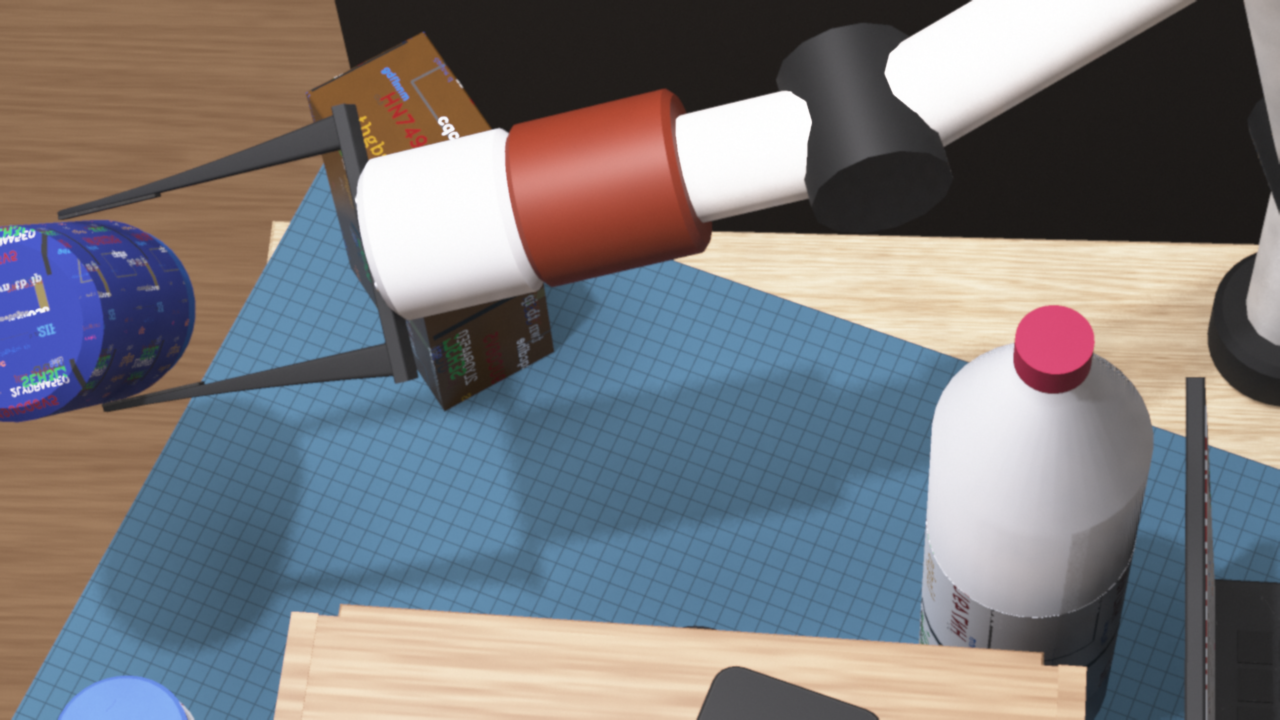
Of the two, the spot at pixel (1109, 55) and the jar at (87, 315), which one is farther back?
=> spot at pixel (1109, 55)
Of the two, the spot at pixel (850, 680) and the spot at pixel (876, 314), which one is farther back?
=> spot at pixel (876, 314)
Of the two, the bottle at (1036, 500) and the spot at pixel (973, 131), which one is farther back?
=> spot at pixel (973, 131)
